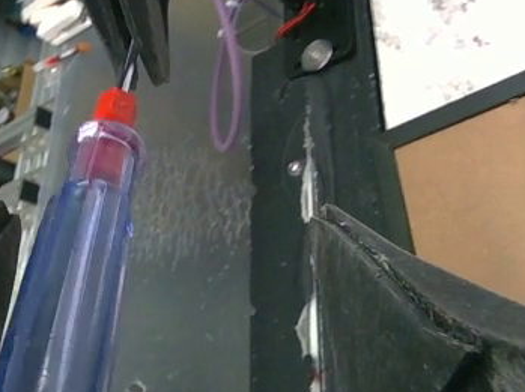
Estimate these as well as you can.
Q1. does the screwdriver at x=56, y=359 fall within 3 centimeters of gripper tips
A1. No

